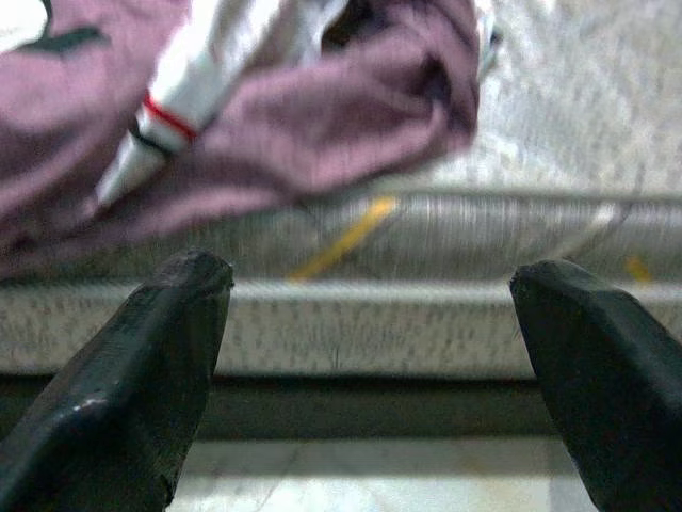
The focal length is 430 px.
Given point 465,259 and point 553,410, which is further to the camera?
point 465,259

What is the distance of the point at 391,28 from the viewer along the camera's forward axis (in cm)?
28.9

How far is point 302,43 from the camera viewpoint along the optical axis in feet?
0.90

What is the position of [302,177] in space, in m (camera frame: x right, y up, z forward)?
(-0.023, 0.044, 0.260)

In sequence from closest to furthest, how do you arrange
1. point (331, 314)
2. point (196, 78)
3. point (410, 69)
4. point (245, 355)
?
1. point (196, 78)
2. point (410, 69)
3. point (331, 314)
4. point (245, 355)

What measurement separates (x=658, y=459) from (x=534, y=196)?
0.830ft

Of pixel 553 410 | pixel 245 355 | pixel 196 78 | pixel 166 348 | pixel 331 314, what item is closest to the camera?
pixel 166 348

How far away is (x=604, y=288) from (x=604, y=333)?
1.2cm

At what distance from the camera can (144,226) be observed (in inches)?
10.26

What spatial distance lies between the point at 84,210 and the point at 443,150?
0.746 feet

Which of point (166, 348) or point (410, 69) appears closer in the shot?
point (166, 348)

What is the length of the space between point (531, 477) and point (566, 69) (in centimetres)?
49.9

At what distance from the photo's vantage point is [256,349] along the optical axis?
0.38m

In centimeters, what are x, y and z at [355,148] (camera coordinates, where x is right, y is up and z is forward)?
(0.9, 6.4, 27.1)

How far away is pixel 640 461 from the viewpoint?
0.06 metres

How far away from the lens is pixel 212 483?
1.827 feet

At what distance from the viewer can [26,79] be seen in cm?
23.6

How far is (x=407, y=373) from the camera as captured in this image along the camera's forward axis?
1.357 ft

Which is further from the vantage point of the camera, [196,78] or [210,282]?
[196,78]

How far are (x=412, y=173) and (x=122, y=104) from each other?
6.91 inches

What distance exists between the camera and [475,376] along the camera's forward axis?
0.41 metres

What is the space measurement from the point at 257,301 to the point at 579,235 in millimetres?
224

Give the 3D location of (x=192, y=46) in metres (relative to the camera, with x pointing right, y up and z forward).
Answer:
(-0.078, 0.107, 0.227)
